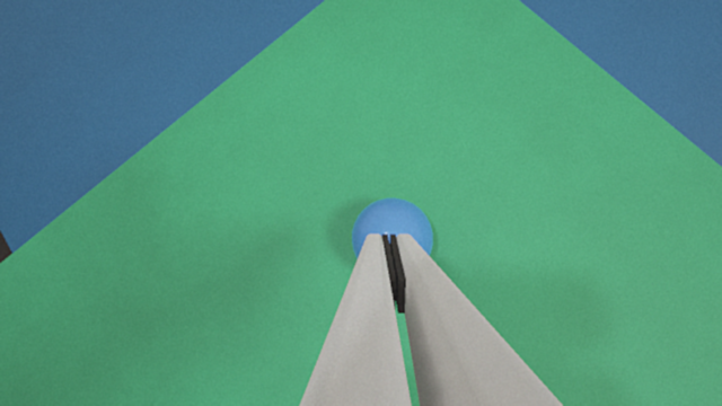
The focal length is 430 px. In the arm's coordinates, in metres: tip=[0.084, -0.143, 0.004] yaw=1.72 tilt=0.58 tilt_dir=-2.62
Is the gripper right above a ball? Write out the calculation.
Ball: at (392, 221)
Going straight down, the gripper lands at: (411, 269)
Error right in the image: about -0.007 m
Error up in the image: about 0.021 m
Image right, in the arm's axes = (cos(yaw), sin(yaw)) = (cos(1.72), sin(1.72)) = (-0.149, 0.989)
Image up, in the arm's axes = (-sin(yaw), cos(yaw)) = (-0.989, -0.149)
Move = error right * image right + error up * image up = -0.007 * (-0.149, 0.989) + 0.021 * (-0.989, -0.149) = (-0.020, -0.010) m
Goal = tip + move = (0.084, -0.143) + (-0.020, -0.010) = (0.064, -0.153) m
Distance to move = sqrt((-0.020)^2 + (-0.010)^2) = 0.022 m
Lined up (within 0.02 m)? 0.022 >= 0.02, so no
